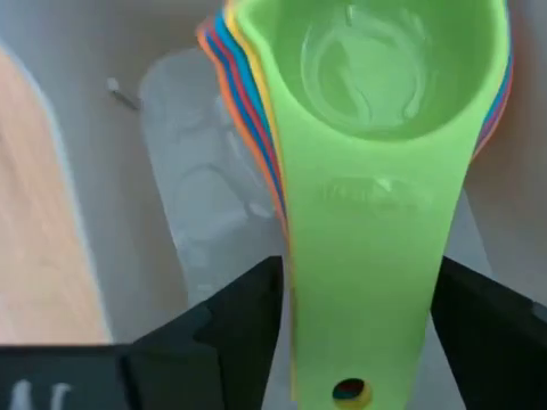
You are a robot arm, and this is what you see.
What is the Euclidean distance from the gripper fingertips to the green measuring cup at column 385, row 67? About 5.6 centimeters
